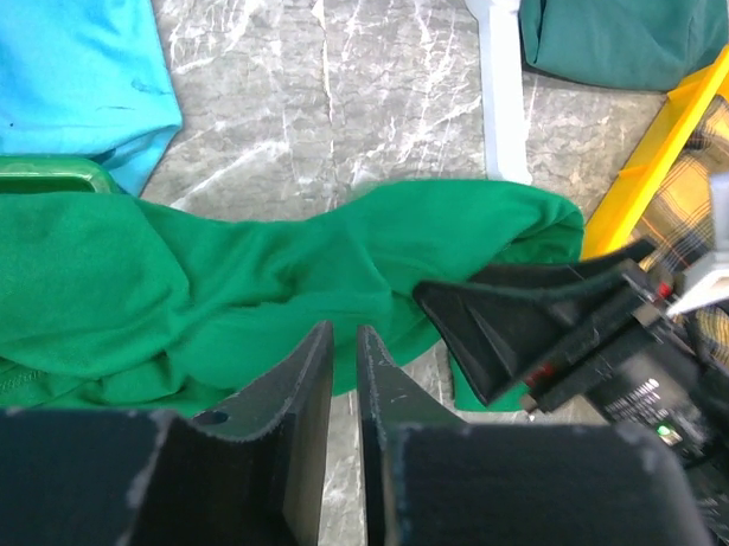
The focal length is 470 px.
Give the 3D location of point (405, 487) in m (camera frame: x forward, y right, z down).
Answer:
(0.031, 0.003, 0.015)

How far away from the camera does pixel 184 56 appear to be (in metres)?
0.315

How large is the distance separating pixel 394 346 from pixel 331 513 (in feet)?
0.440

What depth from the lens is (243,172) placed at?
327mm

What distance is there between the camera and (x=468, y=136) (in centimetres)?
40.5

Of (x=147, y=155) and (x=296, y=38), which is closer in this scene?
(x=147, y=155)

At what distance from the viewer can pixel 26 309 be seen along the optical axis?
194 millimetres

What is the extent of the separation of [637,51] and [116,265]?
49.2 cm

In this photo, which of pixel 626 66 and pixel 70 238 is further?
pixel 626 66

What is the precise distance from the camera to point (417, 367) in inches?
14.73

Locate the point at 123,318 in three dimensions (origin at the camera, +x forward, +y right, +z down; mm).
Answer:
(209, -109, 20)

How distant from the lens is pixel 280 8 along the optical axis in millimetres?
343

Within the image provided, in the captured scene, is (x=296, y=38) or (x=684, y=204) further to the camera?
(x=684, y=204)

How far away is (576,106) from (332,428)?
1.259 ft

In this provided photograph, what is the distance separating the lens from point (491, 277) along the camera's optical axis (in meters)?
0.309

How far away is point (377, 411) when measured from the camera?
79 mm

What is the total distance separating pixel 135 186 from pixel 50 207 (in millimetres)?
102

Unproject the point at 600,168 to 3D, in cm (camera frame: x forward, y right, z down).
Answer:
(46.7, 23.8, -10.5)

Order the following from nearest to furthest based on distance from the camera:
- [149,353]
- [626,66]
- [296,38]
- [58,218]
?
[58,218] < [149,353] < [296,38] < [626,66]

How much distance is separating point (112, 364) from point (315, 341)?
0.454 ft

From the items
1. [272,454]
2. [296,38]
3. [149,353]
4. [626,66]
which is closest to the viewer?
[272,454]

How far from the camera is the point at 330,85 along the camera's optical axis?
35.6cm
